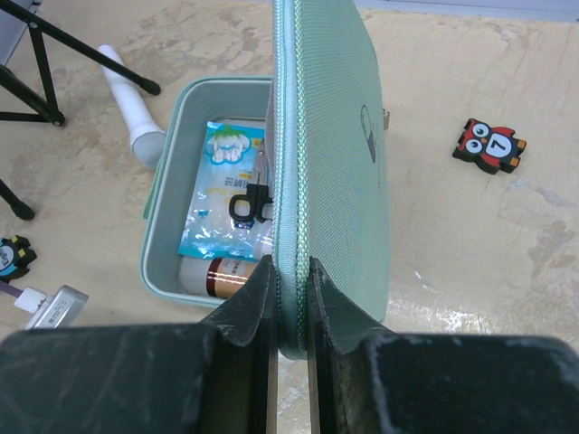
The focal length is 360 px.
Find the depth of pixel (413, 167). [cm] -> 43.2 cm
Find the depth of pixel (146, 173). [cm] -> 47.6 cm
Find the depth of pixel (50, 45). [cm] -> 57.5 cm
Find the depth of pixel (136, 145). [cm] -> 44.0 cm
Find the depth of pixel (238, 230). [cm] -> 41.3 cm
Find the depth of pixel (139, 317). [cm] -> 41.7 cm
